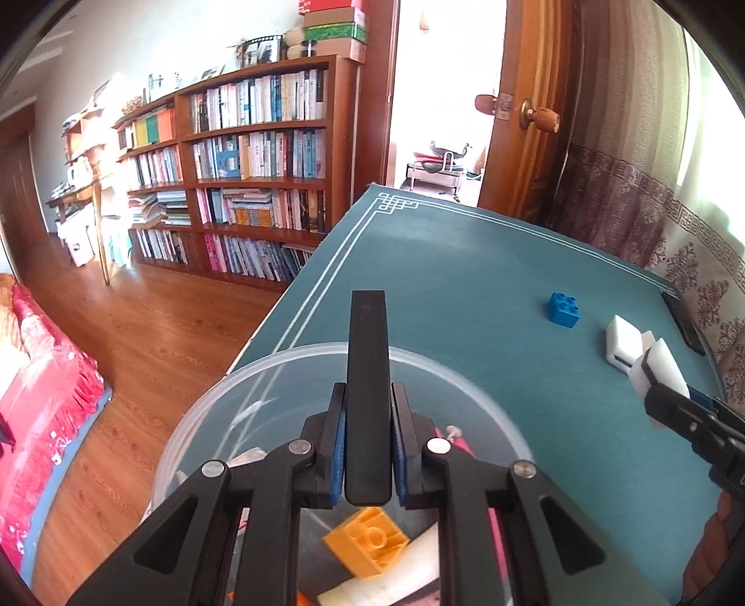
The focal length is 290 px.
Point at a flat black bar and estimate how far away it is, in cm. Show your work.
Position in the image: (368, 363)
Edges: (345, 398), (390, 398)
Apparent span = 390 - 345 = 45 px
Physical span ~ 1.6 cm
Depth = focal length * physical span / apparent span = 290 * 1.6 / 45 = 10.3 cm
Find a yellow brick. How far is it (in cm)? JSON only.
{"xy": [368, 541], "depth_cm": 10.7}
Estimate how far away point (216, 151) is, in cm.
101.0
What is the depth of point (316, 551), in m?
0.121
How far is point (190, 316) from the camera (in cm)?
123.4
